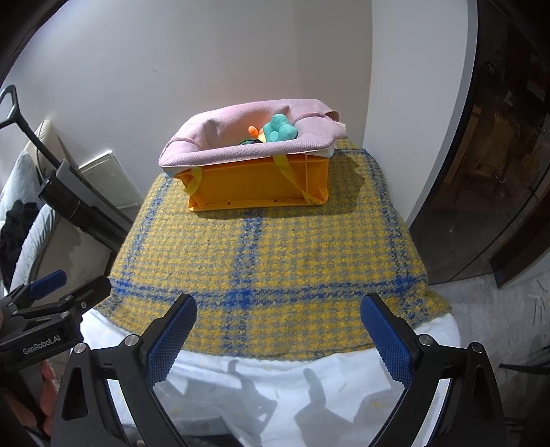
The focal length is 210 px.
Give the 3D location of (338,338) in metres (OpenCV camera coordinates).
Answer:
(0.083, 0.141, 0.261)

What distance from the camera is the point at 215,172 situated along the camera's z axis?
1.109 feet

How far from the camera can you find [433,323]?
21.0 centimetres

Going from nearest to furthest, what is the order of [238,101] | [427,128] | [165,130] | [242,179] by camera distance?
[427,128] → [242,179] → [238,101] → [165,130]

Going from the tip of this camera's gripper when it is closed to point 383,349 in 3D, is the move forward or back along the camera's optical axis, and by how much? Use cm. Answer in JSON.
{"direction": "back", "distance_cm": 5.2}

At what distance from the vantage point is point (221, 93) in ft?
1.521

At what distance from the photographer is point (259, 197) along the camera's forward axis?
1.329 ft

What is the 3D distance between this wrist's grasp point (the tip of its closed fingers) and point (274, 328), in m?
0.177

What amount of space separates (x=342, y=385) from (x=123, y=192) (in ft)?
3.457

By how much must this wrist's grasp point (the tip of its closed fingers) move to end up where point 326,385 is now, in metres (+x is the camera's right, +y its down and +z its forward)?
(0.064, 0.160, 0.095)

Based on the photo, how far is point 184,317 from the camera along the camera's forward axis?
93 millimetres

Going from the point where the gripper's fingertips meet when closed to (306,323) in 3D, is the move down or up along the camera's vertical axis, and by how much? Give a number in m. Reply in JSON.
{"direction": "down", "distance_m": 0.085}

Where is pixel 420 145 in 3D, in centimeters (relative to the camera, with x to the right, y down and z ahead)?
(24.0, -15.4, 27.2)

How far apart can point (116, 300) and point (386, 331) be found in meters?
0.443

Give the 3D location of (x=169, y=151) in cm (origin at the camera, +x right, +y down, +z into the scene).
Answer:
(-19.7, -15.7, 32.7)

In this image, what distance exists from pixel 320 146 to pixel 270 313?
0.819 ft

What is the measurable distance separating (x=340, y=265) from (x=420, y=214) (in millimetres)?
200

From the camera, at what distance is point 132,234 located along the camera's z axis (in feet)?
1.365

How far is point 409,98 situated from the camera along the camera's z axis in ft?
0.861

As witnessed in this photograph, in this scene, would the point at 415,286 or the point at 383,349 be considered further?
the point at 415,286

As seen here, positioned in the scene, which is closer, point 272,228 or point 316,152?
point 316,152

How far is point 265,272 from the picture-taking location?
0.333 meters

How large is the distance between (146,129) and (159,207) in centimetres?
33.5

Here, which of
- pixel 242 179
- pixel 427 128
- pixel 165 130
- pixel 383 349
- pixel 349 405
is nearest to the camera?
pixel 383 349

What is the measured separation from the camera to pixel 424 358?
0.053 m

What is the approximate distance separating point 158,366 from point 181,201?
450mm

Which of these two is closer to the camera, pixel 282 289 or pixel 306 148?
pixel 306 148
